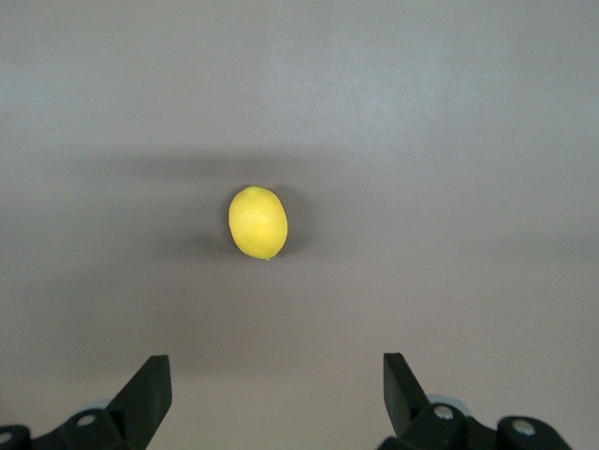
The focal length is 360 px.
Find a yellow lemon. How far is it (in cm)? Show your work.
Position in the image: (256, 213)
Edge pixels: (257, 187), (257, 257)
Size in the image = 257 - 187 = 70 px
Real size ≈ 7.7 cm
Distance from the camera = focal length × real size / size in the image = 360 × 7.7 / 70 = 39.6 cm
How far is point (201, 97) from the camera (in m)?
0.391
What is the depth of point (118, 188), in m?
0.418
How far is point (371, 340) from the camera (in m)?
0.477
